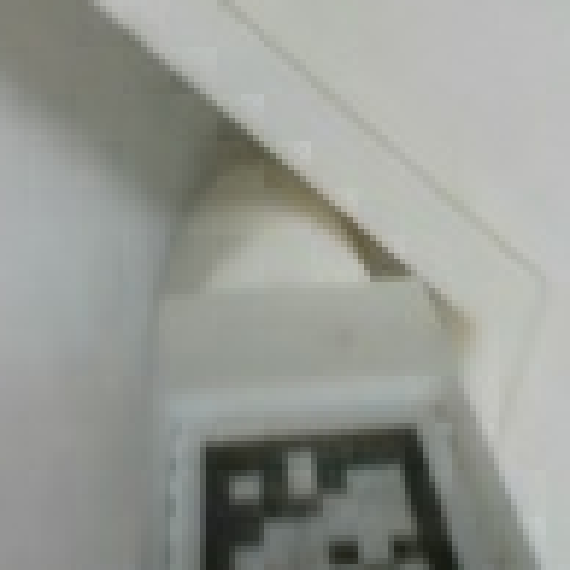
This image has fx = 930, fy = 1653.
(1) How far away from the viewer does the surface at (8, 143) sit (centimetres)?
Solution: 13.4
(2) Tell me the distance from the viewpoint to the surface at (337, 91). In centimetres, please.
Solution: 11.3
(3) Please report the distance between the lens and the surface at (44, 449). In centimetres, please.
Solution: 14.1
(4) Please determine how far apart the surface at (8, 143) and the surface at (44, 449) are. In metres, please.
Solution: 0.027
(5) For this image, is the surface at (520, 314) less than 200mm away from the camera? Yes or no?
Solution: yes
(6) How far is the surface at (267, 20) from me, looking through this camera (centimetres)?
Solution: 11.0
